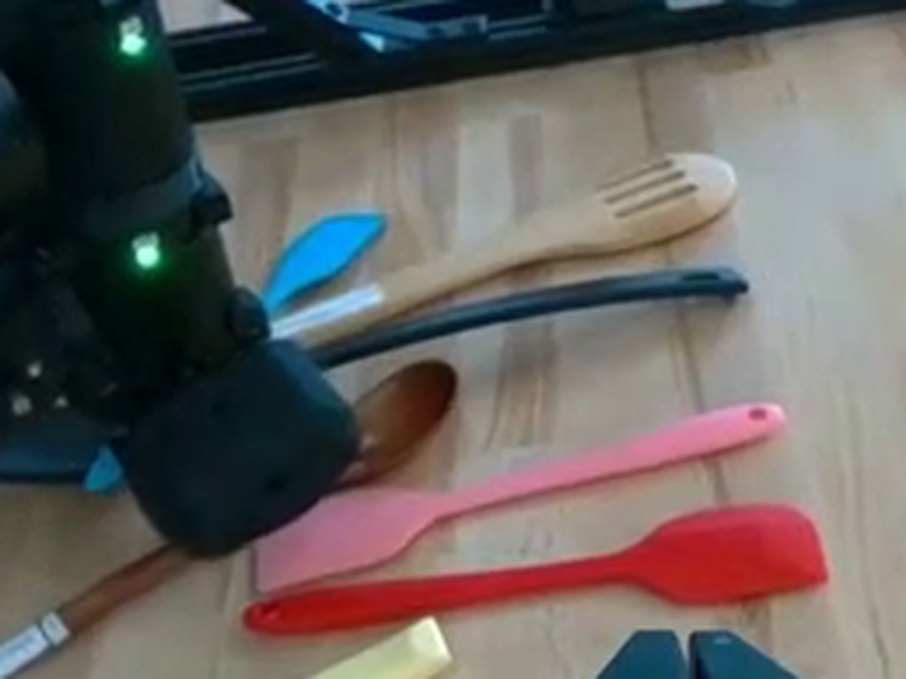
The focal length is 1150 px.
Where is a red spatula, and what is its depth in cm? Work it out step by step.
Pixel: (729, 554)
Endpoints: (245, 614), (821, 542)
Size in pixels = √((821 - 245)² + (614 - 542)²) = 580 px
Physical size ≈ 20.8 cm
Depth = focal length × physical size / size in pixels = 1150 × 20.8 / 580 = 41.2 cm
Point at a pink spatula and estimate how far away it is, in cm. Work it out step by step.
Pixel: (365, 523)
Endpoints: (256, 561), (735, 406)
Size in pixels = √((735 - 256)² + (561 - 406)²) = 503 px
Physical size ≈ 19.3 cm
Depth = focal length × physical size / size in pixels = 1150 × 19.3 / 503 = 44.1 cm
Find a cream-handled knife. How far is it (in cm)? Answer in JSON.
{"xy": [404, 663], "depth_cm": 38.4}
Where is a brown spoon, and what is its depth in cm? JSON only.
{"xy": [404, 411], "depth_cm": 46.4}
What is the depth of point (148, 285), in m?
0.329
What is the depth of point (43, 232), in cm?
31.2
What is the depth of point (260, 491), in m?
0.329
